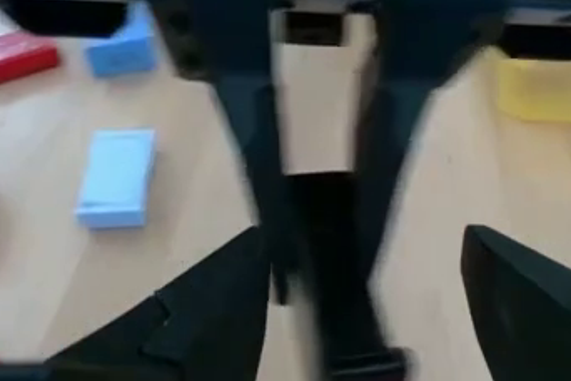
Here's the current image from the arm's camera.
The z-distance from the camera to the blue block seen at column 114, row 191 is 30 centimeters.
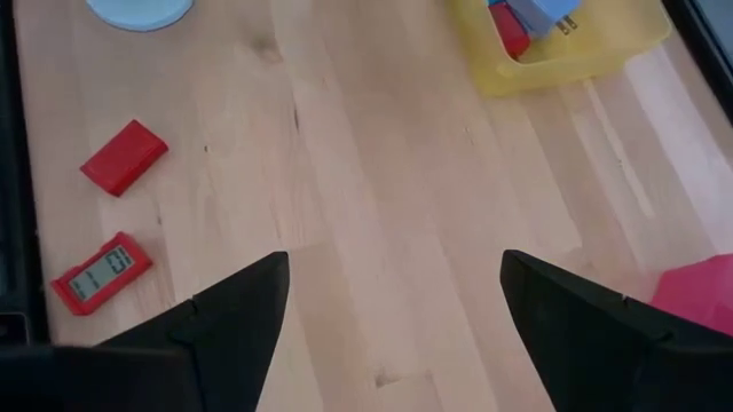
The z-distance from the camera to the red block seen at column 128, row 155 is 32 centimeters.
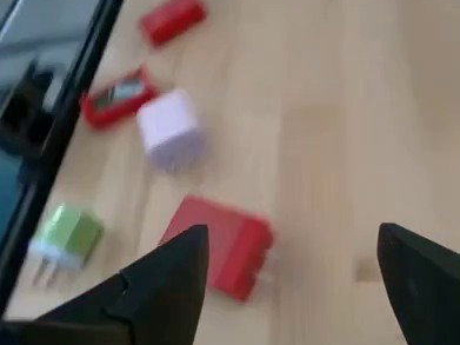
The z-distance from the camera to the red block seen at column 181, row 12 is 35 centimeters.
